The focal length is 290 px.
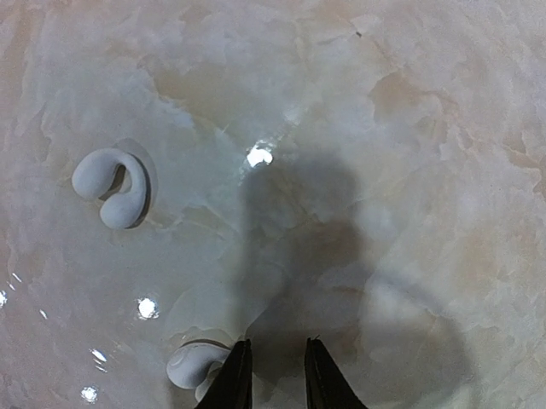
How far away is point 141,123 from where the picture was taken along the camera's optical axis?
92 mm

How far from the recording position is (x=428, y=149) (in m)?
0.091

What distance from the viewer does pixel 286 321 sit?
0.095 metres

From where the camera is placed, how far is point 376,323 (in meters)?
0.095

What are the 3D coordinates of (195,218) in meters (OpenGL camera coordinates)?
(-0.026, -0.005, -0.094)

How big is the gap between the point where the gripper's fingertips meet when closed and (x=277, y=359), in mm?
5

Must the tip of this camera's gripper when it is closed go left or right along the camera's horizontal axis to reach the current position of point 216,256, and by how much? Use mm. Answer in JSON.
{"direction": "left", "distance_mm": 20}

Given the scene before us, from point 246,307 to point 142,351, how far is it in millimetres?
49

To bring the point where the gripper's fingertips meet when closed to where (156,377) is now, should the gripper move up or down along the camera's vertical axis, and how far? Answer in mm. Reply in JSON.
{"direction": "down", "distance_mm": 18}

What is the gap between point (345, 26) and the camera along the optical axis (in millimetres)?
89

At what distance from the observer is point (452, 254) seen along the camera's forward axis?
93 millimetres

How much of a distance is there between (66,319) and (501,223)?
185 mm

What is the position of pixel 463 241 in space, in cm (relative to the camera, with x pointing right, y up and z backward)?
(7.1, -1.4, -9.3)

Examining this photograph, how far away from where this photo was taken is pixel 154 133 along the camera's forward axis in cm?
9.2

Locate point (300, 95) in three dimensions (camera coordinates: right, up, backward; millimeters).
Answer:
(9, 35, -91)

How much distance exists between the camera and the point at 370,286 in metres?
0.094

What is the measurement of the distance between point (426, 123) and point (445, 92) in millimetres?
16

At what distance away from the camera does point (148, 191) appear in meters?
0.093

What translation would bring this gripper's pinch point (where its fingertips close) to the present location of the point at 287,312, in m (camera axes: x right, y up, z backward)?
(0.003, 0.016, -0.002)

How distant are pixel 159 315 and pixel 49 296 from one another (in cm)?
5.6

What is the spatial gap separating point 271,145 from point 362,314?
0.217 feet

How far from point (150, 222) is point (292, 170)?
0.051m
